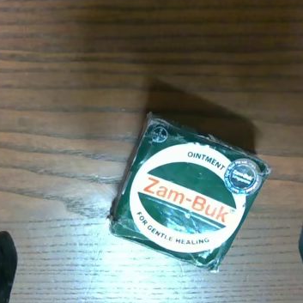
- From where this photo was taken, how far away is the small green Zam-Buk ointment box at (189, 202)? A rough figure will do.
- approximately 14 centimeters
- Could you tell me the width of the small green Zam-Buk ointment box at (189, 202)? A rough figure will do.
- approximately 6 centimeters
